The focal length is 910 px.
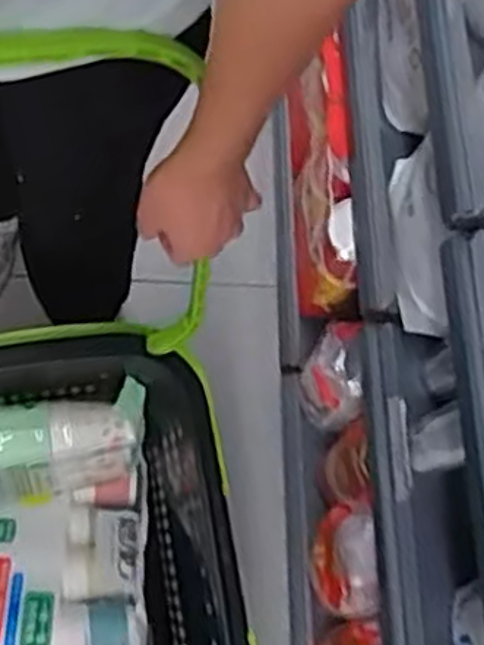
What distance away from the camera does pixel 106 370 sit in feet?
3.623

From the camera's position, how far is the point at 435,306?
1020mm

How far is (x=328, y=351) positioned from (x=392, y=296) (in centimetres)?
17.0

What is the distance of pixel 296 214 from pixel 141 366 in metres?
0.449

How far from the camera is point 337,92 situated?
1.245m

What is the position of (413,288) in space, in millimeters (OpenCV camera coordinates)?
(189, -42, 1052)

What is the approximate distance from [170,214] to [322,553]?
649 millimetres

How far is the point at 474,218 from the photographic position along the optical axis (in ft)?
2.681

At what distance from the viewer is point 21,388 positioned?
1.103m

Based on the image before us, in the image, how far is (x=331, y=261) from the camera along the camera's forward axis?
1.225 metres

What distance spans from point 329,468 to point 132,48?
79.0cm

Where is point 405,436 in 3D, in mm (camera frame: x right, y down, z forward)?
(177, 120, 1070)

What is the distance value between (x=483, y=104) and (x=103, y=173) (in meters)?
0.375

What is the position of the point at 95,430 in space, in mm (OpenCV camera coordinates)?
(-175, 125, 1097)

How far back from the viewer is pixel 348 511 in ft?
3.854

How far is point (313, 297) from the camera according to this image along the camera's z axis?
1.361 meters

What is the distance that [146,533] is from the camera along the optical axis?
1.293 metres

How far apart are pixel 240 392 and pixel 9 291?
412mm
